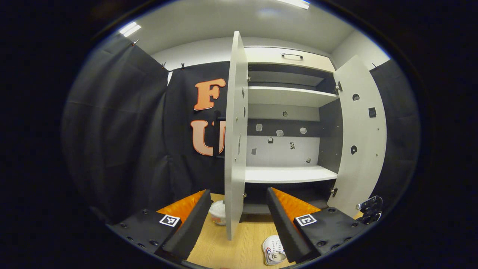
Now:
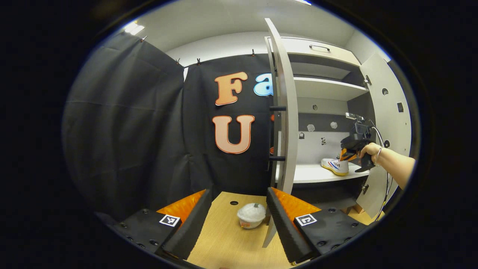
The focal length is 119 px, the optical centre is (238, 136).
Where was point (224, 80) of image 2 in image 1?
[203, 86]
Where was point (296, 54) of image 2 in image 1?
[265, 63]
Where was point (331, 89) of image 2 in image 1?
[300, 96]
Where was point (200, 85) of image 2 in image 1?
[182, 90]
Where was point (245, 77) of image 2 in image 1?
[223, 83]
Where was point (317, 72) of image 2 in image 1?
[292, 79]
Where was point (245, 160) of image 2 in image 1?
[219, 161]
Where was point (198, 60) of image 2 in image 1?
[182, 65]
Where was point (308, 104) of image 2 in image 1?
[278, 111]
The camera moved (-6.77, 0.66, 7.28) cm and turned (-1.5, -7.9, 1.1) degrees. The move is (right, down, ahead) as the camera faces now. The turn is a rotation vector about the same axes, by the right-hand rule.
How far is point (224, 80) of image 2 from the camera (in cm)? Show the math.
In image 1: (203, 86)
Lens distortion: too large to triangulate
Estimated depth ≈ 89.3 cm
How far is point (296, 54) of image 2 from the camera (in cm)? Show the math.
In image 1: (265, 63)
Lens distortion: too large to triangulate
Estimated depth ≈ 42.1 cm
